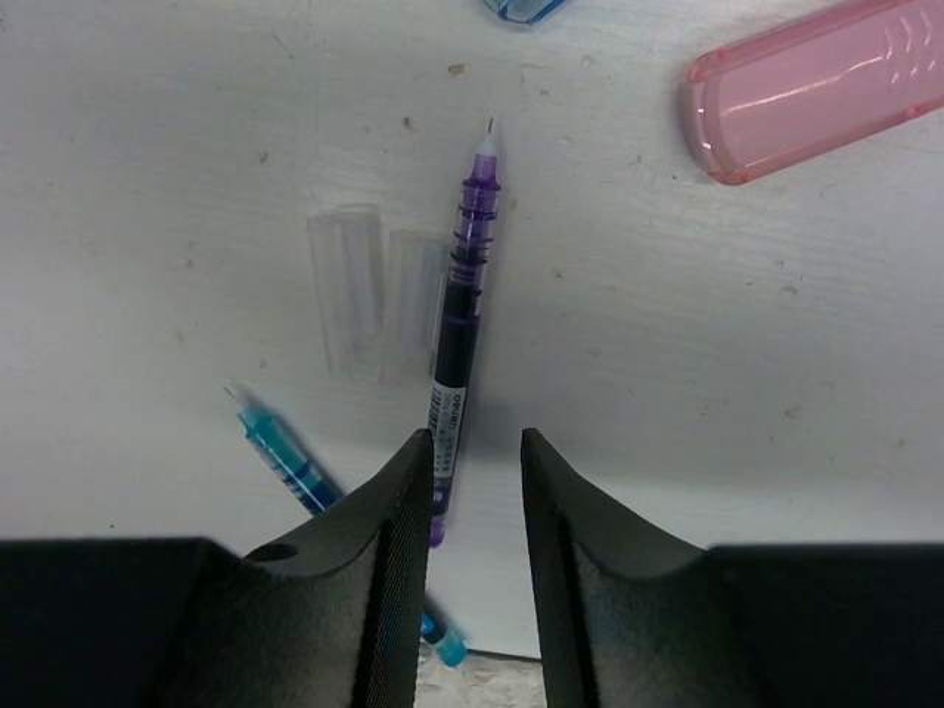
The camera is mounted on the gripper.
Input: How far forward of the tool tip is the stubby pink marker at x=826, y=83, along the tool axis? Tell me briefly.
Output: 2.9 centimeters ahead.
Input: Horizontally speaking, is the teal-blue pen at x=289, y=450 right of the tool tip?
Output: No
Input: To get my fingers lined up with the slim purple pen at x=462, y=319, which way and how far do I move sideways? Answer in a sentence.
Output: My estimate is 0.4 centimeters to the left.
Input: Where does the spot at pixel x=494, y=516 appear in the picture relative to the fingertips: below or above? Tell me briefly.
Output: In the picture, the spot at pixel x=494, y=516 is below the fingertips.
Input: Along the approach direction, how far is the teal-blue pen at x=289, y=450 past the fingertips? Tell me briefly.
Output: Around 0.7 centimeters to go.
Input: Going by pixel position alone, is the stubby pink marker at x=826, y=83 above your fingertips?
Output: Yes.
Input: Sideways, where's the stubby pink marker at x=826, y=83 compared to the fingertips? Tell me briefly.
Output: Around 6.7 centimeters to the right.
